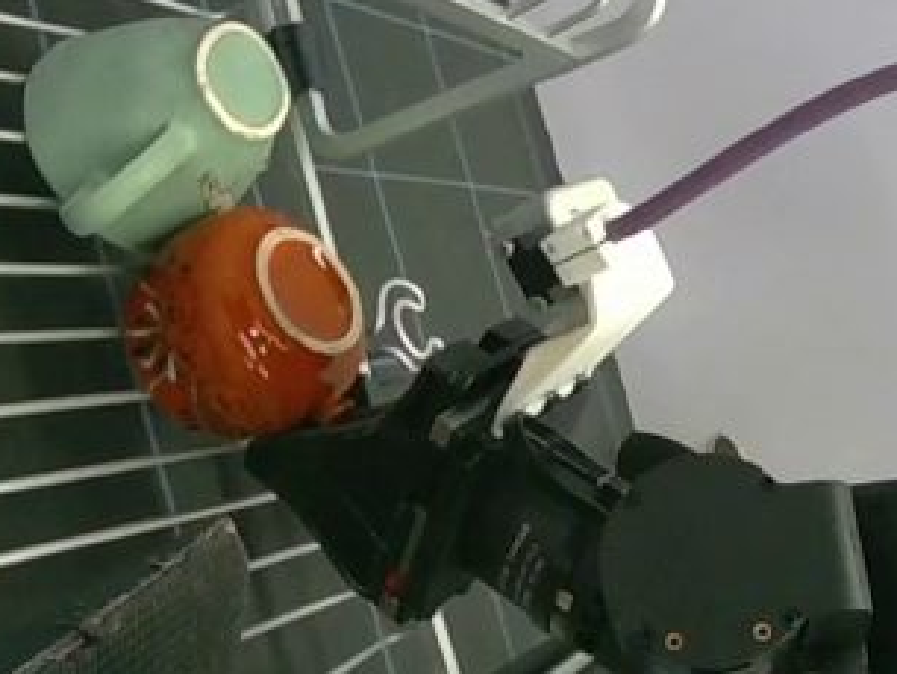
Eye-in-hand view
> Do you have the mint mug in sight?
Yes
